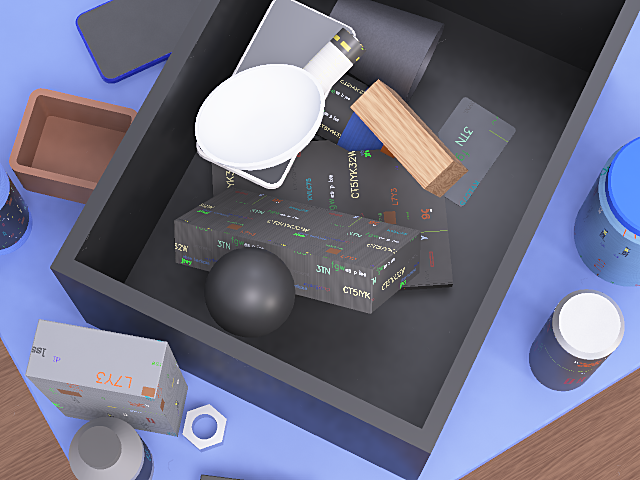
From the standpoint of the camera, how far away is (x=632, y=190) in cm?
108.5

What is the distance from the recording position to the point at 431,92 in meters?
1.25

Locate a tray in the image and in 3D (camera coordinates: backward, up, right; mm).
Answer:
(66, 143), at (-1240, 82, -216)

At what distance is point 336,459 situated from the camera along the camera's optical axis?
1166 mm

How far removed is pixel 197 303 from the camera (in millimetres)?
1200

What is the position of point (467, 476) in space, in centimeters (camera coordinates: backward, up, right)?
(-199.3, -32.5, 20.2)

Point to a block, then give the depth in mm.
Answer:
(409, 139), 1113 mm

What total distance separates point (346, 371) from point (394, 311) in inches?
2.53

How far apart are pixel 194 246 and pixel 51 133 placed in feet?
0.67

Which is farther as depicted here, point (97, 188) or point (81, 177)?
point (81, 177)

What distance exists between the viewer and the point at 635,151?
1094mm

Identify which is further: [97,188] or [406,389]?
[406,389]

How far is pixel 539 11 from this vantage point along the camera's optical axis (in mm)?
1201

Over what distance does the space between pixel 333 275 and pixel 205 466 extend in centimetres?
21.0

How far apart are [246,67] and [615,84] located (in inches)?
13.17

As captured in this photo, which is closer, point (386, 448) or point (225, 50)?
point (386, 448)

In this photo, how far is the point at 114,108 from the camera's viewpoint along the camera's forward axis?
1199 millimetres

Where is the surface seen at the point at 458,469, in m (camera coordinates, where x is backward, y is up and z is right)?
(-1.164, -0.184, 0.111)

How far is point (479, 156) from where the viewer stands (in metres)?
1.24
